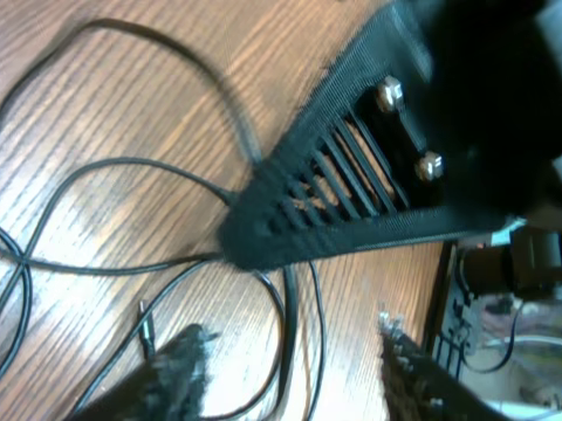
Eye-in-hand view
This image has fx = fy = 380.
The distance between the lens and the surface at (45,145) is 11.3 in.
The real-world distance between the surface at (176,241) and the surface at (45,145) is approximately 4.7 in.
Looking at the surface at (363,268) and the surface at (247,391), what sits nearer the lens is the surface at (247,391).
The distance from the camera to the surface at (326,397) is 14.4 in.
The surface at (176,241) lies at roughly 12.7 in from the camera.
Comparing the surface at (74,261) with the surface at (226,35), the nearer to the camera is the surface at (74,261).
